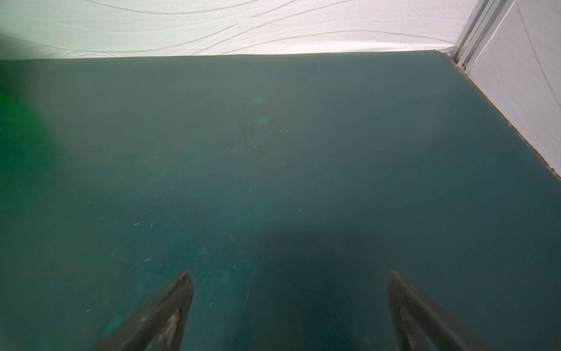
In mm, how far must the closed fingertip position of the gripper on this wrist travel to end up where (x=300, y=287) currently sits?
66

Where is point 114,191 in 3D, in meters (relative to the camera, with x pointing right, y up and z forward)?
(-0.176, -0.020, 0.201)

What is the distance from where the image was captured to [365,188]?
0.654 feet

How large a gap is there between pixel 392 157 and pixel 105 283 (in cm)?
28.7

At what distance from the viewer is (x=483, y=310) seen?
141mm

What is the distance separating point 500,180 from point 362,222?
0.524ft

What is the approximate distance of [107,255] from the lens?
16.4cm

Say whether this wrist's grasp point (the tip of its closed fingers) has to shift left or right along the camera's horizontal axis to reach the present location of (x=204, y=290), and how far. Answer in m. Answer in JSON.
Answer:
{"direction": "left", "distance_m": 0.061}

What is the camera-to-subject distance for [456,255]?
162 mm

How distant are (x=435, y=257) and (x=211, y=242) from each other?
187 mm

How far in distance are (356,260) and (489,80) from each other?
0.359 m

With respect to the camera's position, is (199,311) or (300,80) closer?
(199,311)

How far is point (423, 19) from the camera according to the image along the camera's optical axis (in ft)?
1.032

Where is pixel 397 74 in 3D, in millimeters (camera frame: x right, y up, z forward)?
(185, 149, 327)

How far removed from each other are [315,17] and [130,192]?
1.175 ft

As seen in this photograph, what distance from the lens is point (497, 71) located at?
0.965 ft

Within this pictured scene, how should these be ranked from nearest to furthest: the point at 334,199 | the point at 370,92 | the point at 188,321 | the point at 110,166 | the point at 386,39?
the point at 188,321 < the point at 334,199 < the point at 110,166 < the point at 370,92 < the point at 386,39

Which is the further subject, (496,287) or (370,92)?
(370,92)

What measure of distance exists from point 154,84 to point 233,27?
16.3cm

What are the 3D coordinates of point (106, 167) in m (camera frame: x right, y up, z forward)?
(-0.202, 0.003, 0.220)

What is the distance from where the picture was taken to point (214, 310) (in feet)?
0.466

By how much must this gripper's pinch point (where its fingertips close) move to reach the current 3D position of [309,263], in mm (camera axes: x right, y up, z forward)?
(21, -20, 66)

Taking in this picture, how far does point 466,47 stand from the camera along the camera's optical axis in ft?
1.081

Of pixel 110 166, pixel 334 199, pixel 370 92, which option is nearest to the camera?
pixel 334 199

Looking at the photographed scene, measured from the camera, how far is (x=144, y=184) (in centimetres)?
20.6

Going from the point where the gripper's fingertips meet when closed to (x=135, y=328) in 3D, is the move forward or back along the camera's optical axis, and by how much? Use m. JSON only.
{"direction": "back", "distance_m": 0.033}
